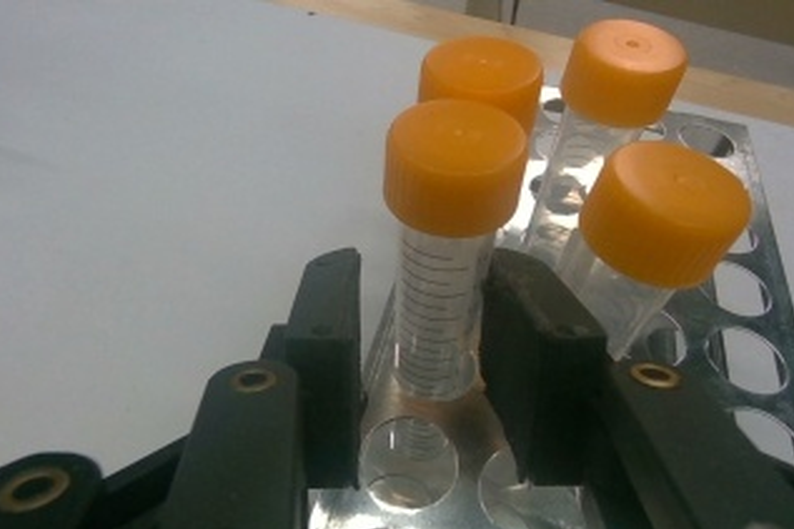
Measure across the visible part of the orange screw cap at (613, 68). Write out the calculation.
Actual size: about 2.0 cm
Opposite edges: (575, 49), (671, 97)
Apparent size = sqrt((671 - 575)^2 + (97 - 49)^2) = 107 px
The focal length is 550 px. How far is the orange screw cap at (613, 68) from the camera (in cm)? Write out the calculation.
Distance from the camera = focal length * actual size / apparent size = 550 * 2.0 / 107 = 10.3 cm
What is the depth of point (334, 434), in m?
0.08
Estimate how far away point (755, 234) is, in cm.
15.6
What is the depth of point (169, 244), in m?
0.24
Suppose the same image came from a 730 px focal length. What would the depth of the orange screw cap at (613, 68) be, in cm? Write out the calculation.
Distance from the camera = focal length * actual size / apparent size = 730 * 2.0 / 107 = 13.6 cm
